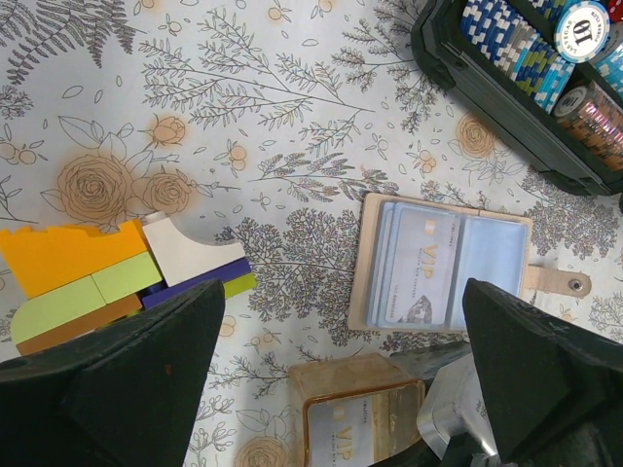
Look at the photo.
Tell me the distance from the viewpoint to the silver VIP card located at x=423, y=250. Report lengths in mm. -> About 330 mm
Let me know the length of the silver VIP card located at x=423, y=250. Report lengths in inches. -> About 3.6 in
